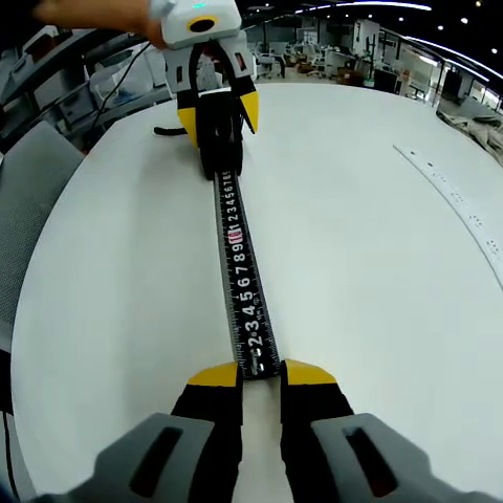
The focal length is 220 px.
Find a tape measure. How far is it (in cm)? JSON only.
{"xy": [254, 343], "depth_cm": 11.9}
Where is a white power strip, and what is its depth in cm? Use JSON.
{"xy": [429, 170], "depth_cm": 24.9}
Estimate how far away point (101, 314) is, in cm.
14.5
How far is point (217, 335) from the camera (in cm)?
13.8
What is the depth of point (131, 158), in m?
0.28
